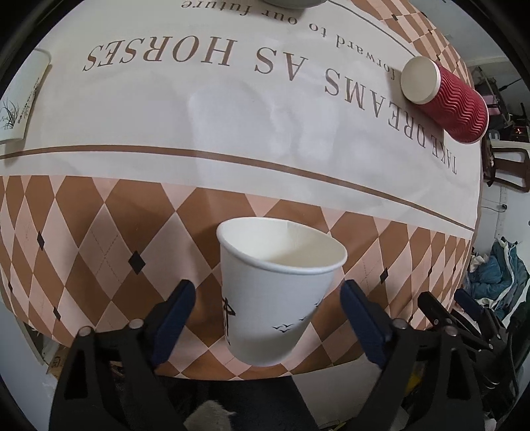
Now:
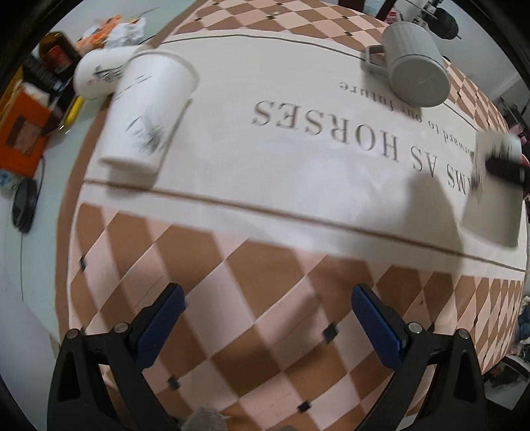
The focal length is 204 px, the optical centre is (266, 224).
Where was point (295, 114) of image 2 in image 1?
[117, 49]
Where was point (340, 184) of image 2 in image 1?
[138, 104]
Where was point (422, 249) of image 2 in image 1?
[254, 168]
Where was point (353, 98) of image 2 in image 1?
[192, 13]
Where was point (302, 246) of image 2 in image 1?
[100, 174]
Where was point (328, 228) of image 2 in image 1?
[120, 153]
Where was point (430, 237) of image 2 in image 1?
[273, 153]
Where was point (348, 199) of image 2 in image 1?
[144, 118]
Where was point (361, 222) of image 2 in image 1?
[156, 140]
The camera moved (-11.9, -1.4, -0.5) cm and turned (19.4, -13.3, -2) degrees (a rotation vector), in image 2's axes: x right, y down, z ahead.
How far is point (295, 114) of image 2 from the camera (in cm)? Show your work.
Match in image 1: (117, 49)
Lens distortion: too large to triangulate
Depth by eye ≈ 16.0 cm
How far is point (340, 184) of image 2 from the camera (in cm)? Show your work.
Match in image 1: (138, 104)
Lens distortion: too large to triangulate
Depth by eye ≈ 15.2 cm
